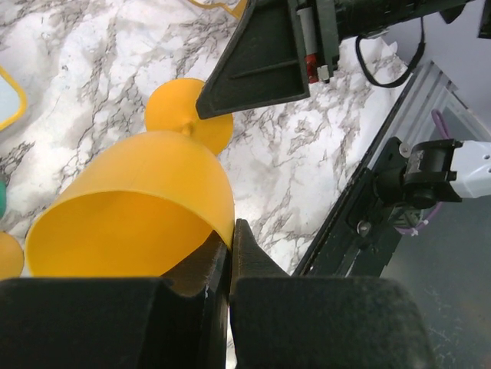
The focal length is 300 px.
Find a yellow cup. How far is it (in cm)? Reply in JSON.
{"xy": [147, 203], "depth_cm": 16.7}
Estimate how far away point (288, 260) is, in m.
0.46
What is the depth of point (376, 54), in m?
0.58
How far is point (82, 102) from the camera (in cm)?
37.9
